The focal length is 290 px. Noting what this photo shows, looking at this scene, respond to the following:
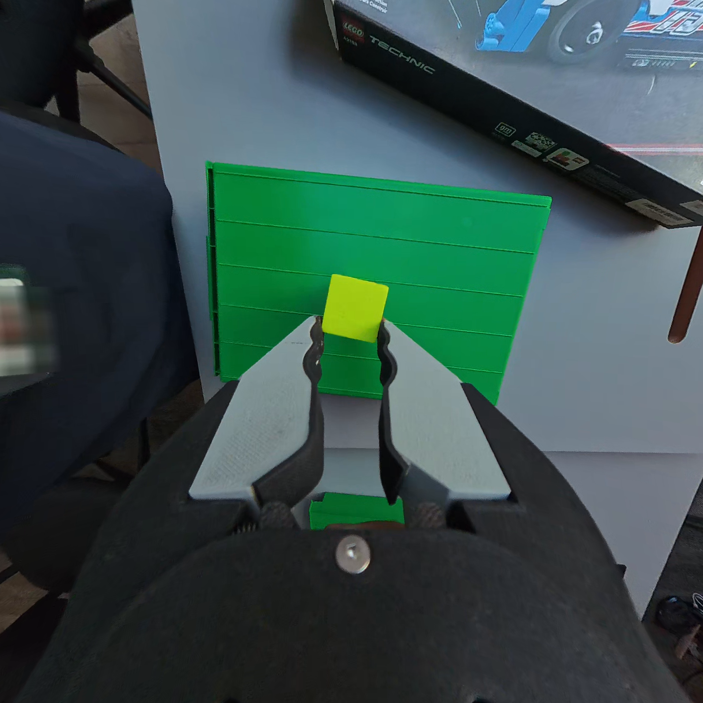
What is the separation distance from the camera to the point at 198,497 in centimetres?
6.2

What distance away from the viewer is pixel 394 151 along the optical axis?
0.31 m

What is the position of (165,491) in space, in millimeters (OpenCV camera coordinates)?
(-40, 30, 63)

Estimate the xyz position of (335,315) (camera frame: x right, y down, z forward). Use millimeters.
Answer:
(-7, -16, 132)

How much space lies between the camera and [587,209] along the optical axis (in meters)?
0.32

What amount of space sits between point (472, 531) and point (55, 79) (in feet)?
3.33

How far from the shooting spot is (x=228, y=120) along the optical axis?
309mm

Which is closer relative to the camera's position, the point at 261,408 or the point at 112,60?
the point at 261,408

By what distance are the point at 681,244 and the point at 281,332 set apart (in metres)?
0.44

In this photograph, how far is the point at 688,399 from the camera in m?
0.37

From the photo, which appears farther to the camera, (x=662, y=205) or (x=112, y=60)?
(x=112, y=60)

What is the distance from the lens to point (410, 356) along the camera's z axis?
4.20 inches

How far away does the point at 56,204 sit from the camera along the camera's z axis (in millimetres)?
237

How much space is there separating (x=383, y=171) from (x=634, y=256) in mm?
294

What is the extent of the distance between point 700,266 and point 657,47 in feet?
0.77

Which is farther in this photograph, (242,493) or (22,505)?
(22,505)

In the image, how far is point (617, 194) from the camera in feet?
0.96

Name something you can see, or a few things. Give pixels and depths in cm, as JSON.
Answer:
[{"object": "counter", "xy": [266, 95], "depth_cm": 30.1}, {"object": "yellow-green cube", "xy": [355, 307], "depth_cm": 13.1}, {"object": "green slatted panel", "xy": [380, 235], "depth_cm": 23.9}]
